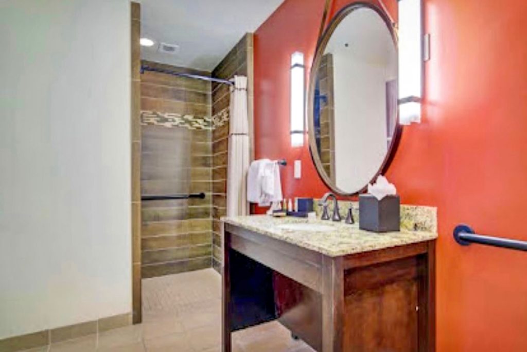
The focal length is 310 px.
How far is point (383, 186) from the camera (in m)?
1.341
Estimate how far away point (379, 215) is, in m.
1.341
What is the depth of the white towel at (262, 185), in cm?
243.0
